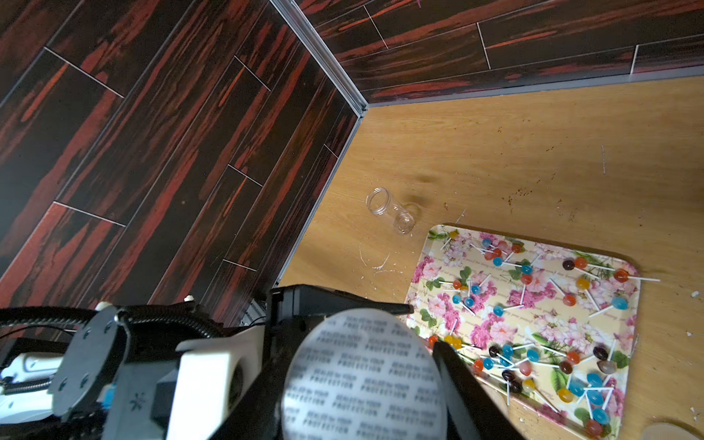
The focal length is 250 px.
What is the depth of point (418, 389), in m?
0.071
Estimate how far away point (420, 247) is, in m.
0.521
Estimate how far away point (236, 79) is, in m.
0.632
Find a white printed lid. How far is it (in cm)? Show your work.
Pixel: (365, 376)
Opposite edges: (286, 374), (439, 374)
Span in pixels = 439 - 286 = 153 px
Physical span ≈ 4.6 cm
Distance = focal length × physical span / span in pixels = 250 × 4.6 / 153 = 7.5 cm
